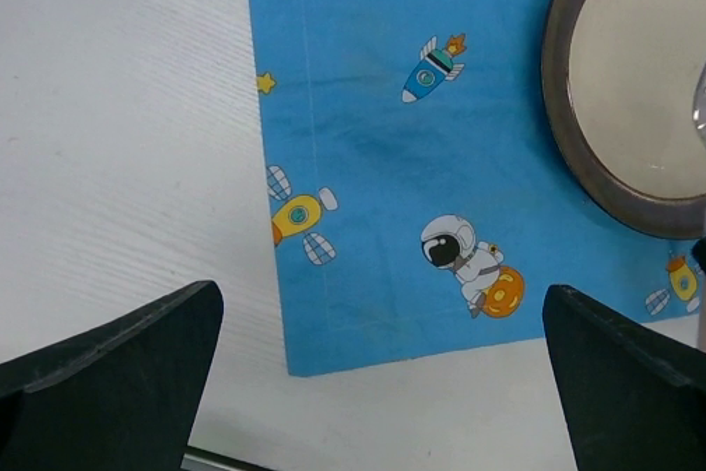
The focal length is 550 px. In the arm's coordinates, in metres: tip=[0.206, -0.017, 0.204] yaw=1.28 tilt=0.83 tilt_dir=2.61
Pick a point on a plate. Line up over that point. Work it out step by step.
Plate: pixel (562, 55)
Where the gripper would land: (315, 231)
Gap right in the image ≈ 0.150 m
Gap up in the image ≈ 0.110 m
Image right, in the arm's axes = (cos(yaw), sin(yaw)) = (cos(1.28), sin(1.28)) = (0.287, 0.958)
Image up, in the arm's axes = (-sin(yaw), cos(yaw)) = (-0.958, 0.287)
Move = gap right × image right + gap up × image up = 0.150 × (0.287, 0.958) + 0.110 × (-0.958, 0.287) = (-0.062, 0.175) m
New position = tip + move = (0.206, -0.017) + (-0.062, 0.175) = (0.144, 0.158) m
Length of the move = √((-0.062)² + 0.175²) = 0.186 m
Lined up to begin with (within 0.02 m)? 0.186 ≥ 0.02, so no
